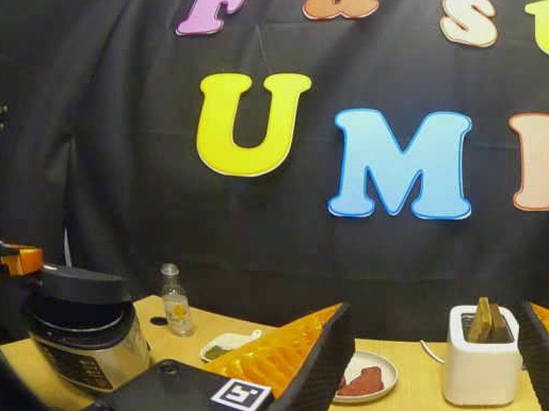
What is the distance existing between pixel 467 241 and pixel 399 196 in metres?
0.221

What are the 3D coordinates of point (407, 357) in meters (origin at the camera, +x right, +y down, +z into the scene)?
(0.254, 0.399, 0.667)

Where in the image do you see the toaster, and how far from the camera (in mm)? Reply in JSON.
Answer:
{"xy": [481, 371], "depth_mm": 401}

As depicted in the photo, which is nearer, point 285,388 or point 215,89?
point 285,388

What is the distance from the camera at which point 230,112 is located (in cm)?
95.3

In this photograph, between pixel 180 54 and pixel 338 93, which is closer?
pixel 338 93

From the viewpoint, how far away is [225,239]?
97.2 cm

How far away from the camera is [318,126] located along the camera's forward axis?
2.923 feet

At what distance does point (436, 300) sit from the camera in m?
0.788

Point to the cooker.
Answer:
(80, 330)

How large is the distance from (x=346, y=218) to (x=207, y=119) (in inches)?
20.31

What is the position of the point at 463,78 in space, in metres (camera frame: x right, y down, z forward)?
(0.492, -0.402, 0.766)

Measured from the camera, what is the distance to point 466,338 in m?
0.459

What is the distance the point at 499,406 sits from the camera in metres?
0.402

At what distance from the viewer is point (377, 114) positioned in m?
0.839

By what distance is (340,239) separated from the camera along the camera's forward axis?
0.872 metres

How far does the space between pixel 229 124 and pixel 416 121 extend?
524 millimetres

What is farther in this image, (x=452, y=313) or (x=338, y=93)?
(x=338, y=93)

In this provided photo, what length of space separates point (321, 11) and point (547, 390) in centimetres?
111.7
